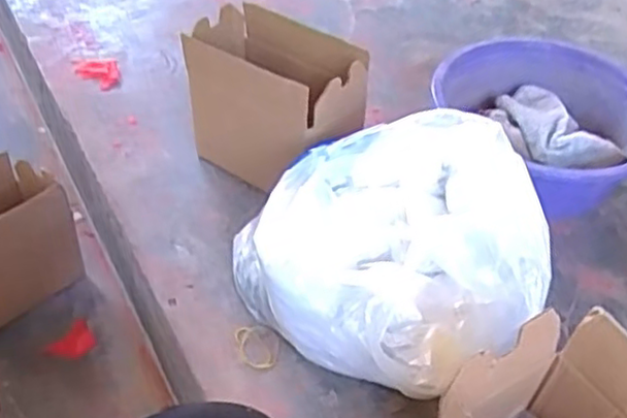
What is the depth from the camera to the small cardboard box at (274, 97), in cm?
88.9
